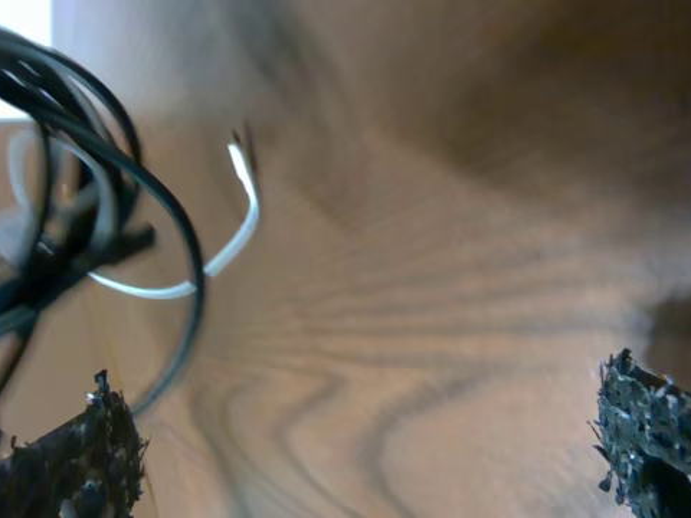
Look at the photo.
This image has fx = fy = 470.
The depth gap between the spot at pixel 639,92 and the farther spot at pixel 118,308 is 58 centimeters.
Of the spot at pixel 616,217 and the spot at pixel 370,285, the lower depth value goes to the spot at pixel 616,217.
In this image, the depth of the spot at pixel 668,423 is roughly 7 centimeters.
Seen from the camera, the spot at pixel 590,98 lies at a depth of 10 centimeters.
